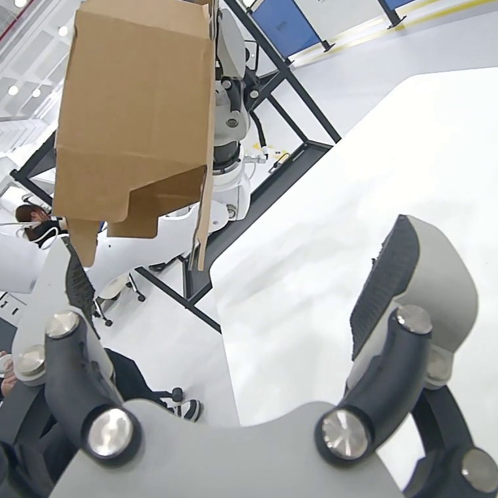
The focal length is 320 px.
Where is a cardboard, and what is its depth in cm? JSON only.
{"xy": [134, 144], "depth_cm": 16.3}
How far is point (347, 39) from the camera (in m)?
3.576
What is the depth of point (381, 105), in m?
0.643
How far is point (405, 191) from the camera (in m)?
0.427
